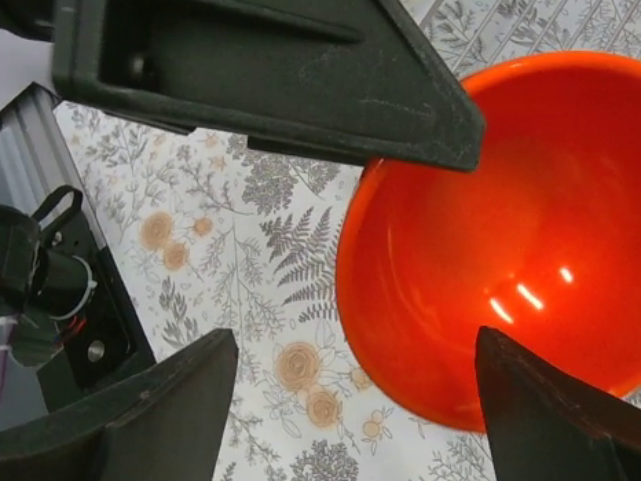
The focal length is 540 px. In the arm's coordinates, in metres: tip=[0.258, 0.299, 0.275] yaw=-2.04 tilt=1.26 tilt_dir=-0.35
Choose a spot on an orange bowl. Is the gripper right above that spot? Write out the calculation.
Orange bowl: at (586, 241)
Where the gripper would land: (354, 340)
Error right in the image ≈ 0.066 m
Error up in the image ≈ 0.036 m
Image right, in the arm's axes = (cos(yaw), sin(yaw)) = (cos(-2.04), sin(-2.04)) = (-0.452, -0.892)
Image up, in the arm's axes = (-sin(yaw), cos(yaw)) = (0.892, -0.452)
Move = error right × image right + error up × image up = 0.066 × (-0.452, -0.892) + 0.036 × (0.892, -0.452) = (0.002, -0.075) m
Goal = tip + move = (0.258, 0.299) + (0.002, -0.075) = (0.260, 0.224) m
Length of the move = √(0.002² + (-0.075)²) = 0.075 m
Lined up (within 0.02 m)? 0.075 ≥ 0.02, so no
